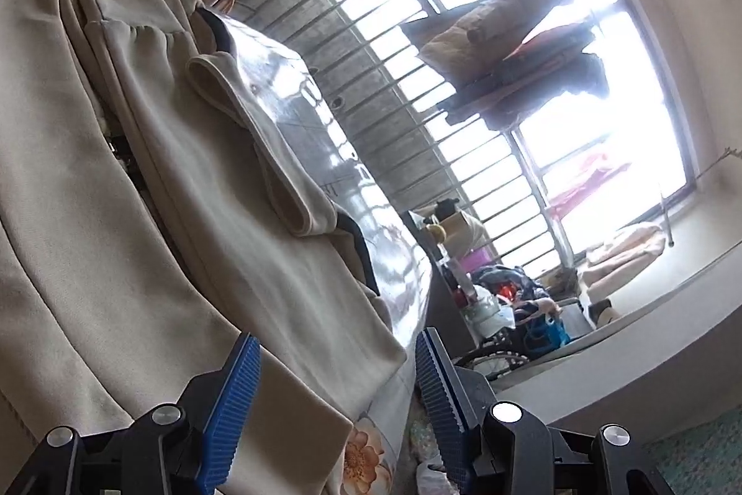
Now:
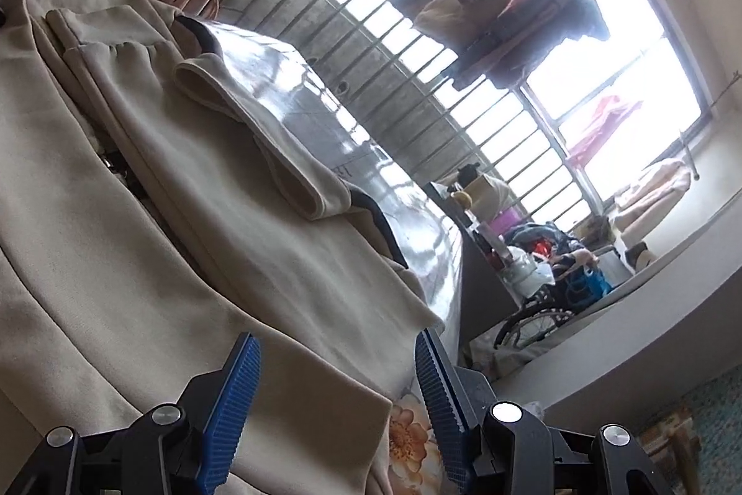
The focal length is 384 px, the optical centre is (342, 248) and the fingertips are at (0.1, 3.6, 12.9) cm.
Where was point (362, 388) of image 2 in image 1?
[327, 406]
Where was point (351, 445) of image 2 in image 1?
[311, 461]
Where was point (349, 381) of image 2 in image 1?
[316, 399]
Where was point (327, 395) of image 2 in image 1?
[294, 409]
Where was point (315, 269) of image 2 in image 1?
[296, 286]
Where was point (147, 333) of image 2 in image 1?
[133, 328]
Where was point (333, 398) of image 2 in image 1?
[299, 414]
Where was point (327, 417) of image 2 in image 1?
[292, 430]
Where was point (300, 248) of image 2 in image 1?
[284, 263]
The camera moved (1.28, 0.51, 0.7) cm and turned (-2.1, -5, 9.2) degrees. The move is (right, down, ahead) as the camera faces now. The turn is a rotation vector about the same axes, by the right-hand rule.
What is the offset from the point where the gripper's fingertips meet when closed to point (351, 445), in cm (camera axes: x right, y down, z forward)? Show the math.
Same point in image 1: (311, 461)
Lens distortion: large, but it mostly cancels out here
Without the rotation = (311, 461) rotated by (2.1, 5, -9.2) degrees = (377, 443)
Parallax in x = 377 - 351 = 26 px
Pixels from centre = 377 - 342 = 35 px
Depth = (focal length · move right - pixels from centre · move ahead) / parallax = (384 · 1.28 - 35 · 0.7) / 26 = (491.52 - 24.5) / 26 = 467.02 / 26 = 18.0 cm
Right of the camera ≈ 0.5 cm
Down from the camera ≈ 10.2 cm
Offset = (right, down, depth) - fingertips = (0.5, 10.2, 18.0) - (0.1, 3.6, 12.9) = (0.4, 6.6, 5.1) cm
Between the fingers? no
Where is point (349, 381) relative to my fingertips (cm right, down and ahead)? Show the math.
Same point in image 1: (316, 399)
Lens distortion: small
Without the rotation = (316, 399) rotated by (2.1, 5, -9.2) degrees = (373, 383)
Parallax in x = 373 - 349 = 24 px
Pixels from centre = 373 - 342 = 31 px
Depth = (focal length · move right - pixels from centre · move ahead) / parallax = (384 · 1.28 - 31 · 0.7) / 24 = (491.52 - 21.7) / 24 = 469.82 / 24 = 19.6 cm
Right of the camera ≈ 0.4 cm
Down from the camera ≈ 7.1 cm
Offset = (right, down, depth) - fingertips = (0.4, 7.1, 19.6) - (0.1, 3.6, 12.9) = (0.3, 3.5, 6.7) cm
Between the fingers? no
